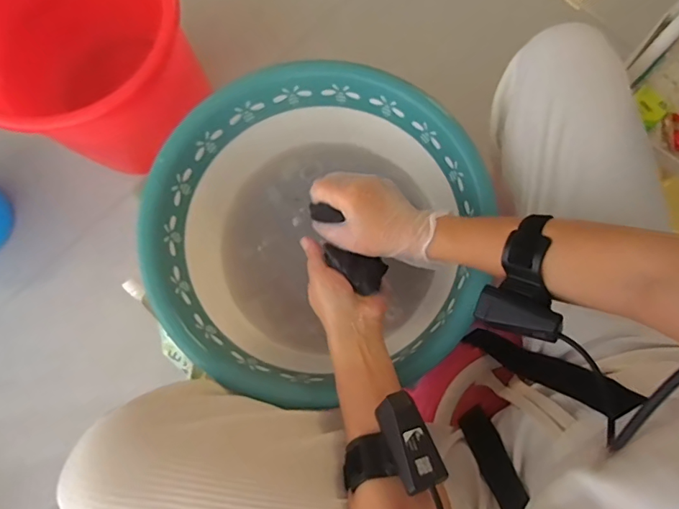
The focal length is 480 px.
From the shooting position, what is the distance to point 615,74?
1.555 feet

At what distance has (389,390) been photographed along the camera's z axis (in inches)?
16.93

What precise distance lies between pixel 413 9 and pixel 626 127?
1.327 metres

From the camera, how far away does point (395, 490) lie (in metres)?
0.376

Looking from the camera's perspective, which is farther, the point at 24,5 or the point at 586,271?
the point at 24,5

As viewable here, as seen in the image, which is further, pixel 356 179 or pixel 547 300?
pixel 356 179

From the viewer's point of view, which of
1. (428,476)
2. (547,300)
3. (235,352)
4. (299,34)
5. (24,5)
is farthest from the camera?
(299,34)

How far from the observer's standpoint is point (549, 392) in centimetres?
44.3

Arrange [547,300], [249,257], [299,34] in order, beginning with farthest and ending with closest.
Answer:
[299,34] > [249,257] > [547,300]

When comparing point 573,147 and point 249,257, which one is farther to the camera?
point 249,257

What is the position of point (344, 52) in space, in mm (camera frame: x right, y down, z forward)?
(25, -750, 1805)

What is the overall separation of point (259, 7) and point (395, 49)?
0.521 metres

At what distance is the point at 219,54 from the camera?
70.35 inches

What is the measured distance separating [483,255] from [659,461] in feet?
0.687

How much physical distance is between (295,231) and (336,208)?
0.162 m

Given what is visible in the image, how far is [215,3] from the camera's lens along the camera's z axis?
174.2 centimetres

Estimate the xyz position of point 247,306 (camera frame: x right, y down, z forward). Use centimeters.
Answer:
(-11.2, 6.5, 61.9)

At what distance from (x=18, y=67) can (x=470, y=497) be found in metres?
0.886

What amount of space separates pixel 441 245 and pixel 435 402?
256mm

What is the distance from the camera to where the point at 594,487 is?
0.889 feet

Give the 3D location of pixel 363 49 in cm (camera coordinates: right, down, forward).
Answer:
(9.5, -74.7, 176.6)

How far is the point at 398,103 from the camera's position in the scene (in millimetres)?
553

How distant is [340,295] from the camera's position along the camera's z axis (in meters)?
0.474
